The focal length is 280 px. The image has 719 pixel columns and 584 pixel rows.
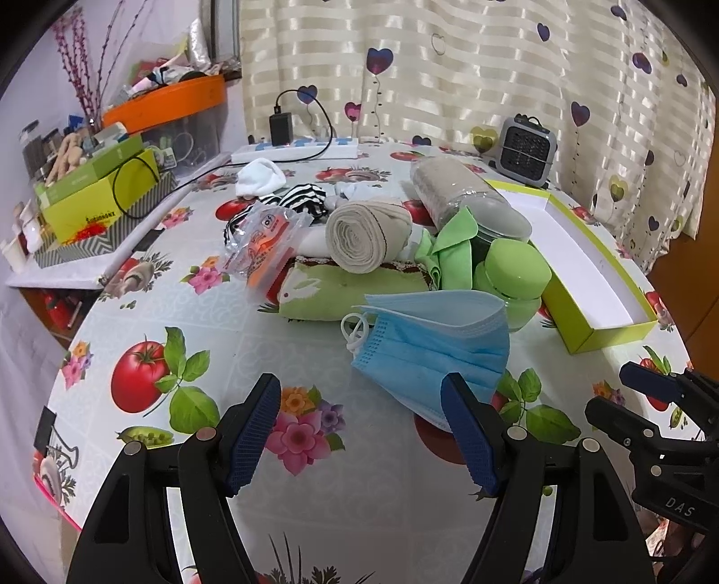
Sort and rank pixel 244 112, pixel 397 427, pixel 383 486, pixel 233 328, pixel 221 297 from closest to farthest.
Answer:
pixel 383 486 < pixel 397 427 < pixel 233 328 < pixel 221 297 < pixel 244 112

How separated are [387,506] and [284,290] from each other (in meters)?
0.153

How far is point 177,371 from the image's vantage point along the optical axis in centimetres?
16.9

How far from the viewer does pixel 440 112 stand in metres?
0.489

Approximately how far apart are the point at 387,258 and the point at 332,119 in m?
0.522

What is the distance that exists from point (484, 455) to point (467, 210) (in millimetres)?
180

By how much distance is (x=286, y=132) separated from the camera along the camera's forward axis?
17.61 inches

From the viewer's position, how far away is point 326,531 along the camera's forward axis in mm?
108

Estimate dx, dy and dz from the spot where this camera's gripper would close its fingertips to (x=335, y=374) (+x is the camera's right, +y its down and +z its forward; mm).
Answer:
(-15, 10, 45)

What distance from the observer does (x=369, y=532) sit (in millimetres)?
109

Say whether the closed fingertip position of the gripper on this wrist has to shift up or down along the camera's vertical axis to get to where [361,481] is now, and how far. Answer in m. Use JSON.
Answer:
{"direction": "down", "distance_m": 0.061}

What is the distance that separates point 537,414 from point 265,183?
15.26 inches

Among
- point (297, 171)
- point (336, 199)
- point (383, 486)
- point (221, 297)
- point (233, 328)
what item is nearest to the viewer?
point (383, 486)

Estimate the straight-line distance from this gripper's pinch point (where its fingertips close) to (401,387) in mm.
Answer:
29

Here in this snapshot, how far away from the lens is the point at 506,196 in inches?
14.03

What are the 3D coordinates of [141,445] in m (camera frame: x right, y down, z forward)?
(-0.072, 0.046, 0.061)

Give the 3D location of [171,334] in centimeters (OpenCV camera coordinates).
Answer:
(-15.5, 2.4, 19.1)

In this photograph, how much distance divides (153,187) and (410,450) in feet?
1.748

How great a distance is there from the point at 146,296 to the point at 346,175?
0.331 metres

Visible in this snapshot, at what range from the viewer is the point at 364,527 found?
0.111 metres

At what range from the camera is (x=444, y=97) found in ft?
1.503

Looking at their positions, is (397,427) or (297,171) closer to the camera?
(397,427)

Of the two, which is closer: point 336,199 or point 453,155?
point 336,199

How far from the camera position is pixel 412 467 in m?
0.135

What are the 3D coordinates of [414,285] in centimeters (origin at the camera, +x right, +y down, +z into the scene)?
(3.9, -1.5, 19.5)

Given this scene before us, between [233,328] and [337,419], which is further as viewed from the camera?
[233,328]

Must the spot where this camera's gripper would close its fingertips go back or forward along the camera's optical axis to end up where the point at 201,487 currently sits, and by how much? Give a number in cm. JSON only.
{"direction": "back", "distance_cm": 8.1}
